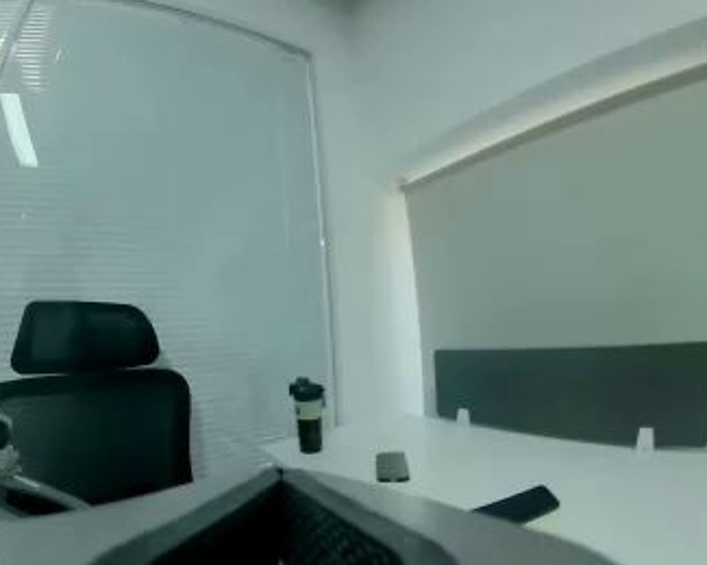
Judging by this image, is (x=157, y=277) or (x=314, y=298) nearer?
(x=157, y=277)

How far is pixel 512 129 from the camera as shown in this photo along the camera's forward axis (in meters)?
1.117

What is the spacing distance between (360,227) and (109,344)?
0.997 meters

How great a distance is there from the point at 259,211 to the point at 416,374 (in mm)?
915

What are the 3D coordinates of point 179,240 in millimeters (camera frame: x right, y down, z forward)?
(-499, -131, 863)

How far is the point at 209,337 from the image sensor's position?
87.9cm

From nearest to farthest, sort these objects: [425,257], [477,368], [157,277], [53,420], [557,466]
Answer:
1. [53,420]
2. [557,466]
3. [157,277]
4. [477,368]
5. [425,257]

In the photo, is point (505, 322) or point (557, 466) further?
point (505, 322)

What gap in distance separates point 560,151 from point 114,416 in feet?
4.927

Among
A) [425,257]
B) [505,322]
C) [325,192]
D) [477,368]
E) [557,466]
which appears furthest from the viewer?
[425,257]

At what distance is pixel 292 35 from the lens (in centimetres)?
131.3

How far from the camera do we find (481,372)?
0.983m

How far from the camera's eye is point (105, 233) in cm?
71.8

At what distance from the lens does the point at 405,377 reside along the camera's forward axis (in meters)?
1.342

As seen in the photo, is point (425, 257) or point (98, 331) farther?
point (425, 257)

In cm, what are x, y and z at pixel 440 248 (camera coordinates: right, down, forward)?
(35.0, -13.6, 133.5)

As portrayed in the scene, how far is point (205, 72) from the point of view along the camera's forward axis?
99.8cm

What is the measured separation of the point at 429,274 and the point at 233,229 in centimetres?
79.8

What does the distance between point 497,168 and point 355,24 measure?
3.753 feet

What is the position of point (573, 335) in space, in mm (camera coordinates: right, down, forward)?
(689, 154, 960)

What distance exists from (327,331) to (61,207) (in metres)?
0.932

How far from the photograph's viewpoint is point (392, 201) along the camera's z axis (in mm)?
1478

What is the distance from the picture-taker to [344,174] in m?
1.341
